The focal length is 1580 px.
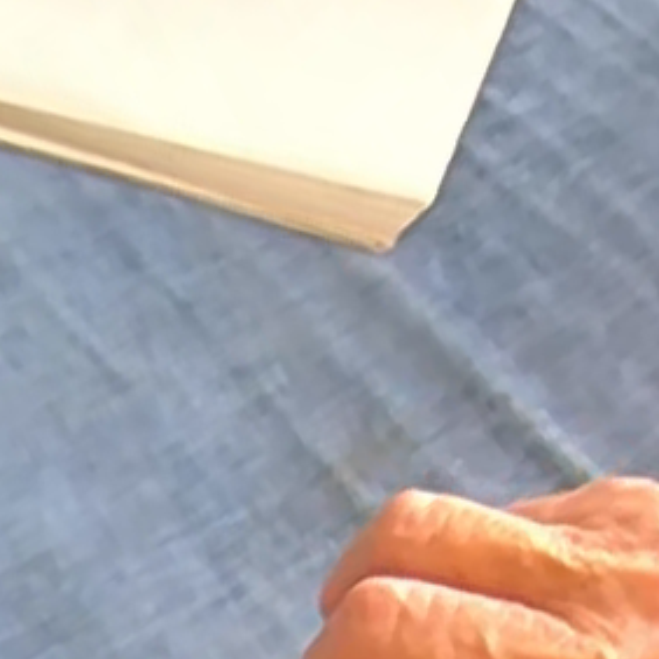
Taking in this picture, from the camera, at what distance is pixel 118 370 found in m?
0.44

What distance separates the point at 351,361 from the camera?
445mm

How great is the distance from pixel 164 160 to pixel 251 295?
0.06m

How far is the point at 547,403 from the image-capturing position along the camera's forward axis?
1.418 feet

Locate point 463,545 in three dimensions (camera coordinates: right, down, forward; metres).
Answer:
(0.022, 0.036, 0.260)

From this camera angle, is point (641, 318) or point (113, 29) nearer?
point (641, 318)

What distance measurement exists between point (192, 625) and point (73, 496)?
0.05m

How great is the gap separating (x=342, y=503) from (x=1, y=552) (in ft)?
0.29

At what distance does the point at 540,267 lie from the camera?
470 millimetres

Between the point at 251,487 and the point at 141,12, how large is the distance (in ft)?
0.67

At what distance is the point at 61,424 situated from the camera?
1.397 ft

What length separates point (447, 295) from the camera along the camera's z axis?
0.46 metres

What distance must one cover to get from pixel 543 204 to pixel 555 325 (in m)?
0.05

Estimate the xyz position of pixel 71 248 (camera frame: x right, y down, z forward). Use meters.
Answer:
(-0.076, -0.024, 0.470)

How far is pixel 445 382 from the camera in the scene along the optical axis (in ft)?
1.44

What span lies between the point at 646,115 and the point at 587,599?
30.2 centimetres

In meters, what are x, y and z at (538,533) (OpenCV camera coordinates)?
(0.035, 0.034, 0.262)

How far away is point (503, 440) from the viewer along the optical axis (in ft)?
1.39

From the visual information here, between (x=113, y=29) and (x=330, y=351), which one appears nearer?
(x=330, y=351)

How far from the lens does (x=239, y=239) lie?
47.6 cm
